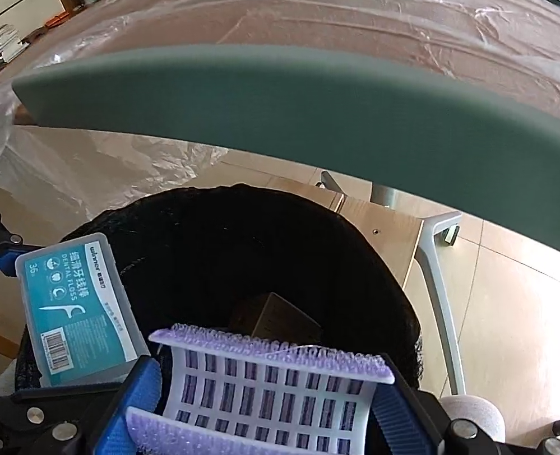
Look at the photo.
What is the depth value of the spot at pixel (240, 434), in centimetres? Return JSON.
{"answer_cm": 9}

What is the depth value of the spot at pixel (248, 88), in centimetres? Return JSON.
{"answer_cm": 10}

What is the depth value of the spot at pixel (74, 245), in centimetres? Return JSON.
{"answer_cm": 16}

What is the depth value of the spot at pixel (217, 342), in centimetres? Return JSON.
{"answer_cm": 9}

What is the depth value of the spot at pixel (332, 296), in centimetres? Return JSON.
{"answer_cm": 20}

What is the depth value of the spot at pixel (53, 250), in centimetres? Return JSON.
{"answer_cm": 15}

